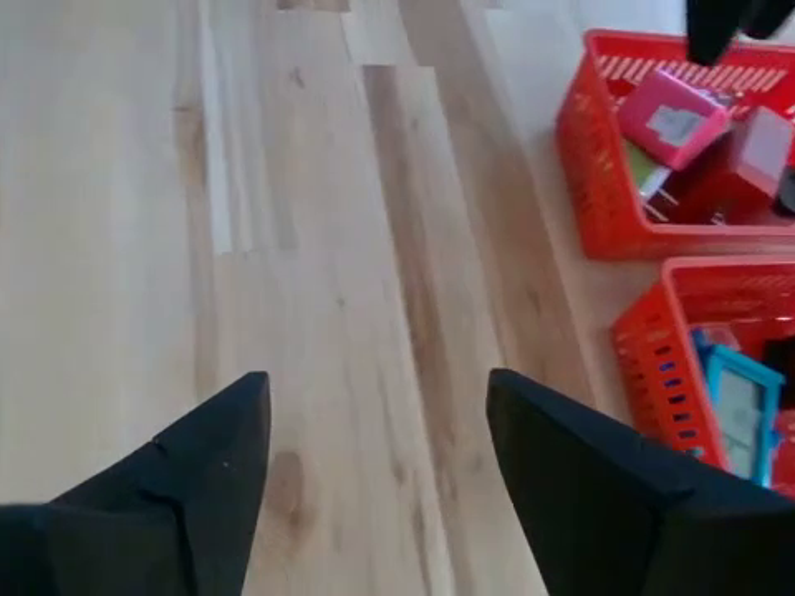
the red basket @ (785, 76) gripper-relative location (cm; positive means right and down and forward): (+24, -7, +23)
